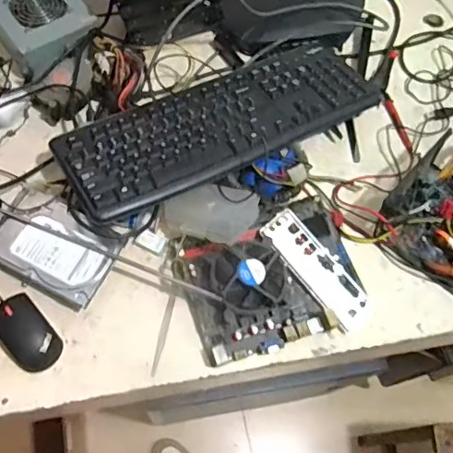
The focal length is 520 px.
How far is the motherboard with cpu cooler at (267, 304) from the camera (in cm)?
63.5
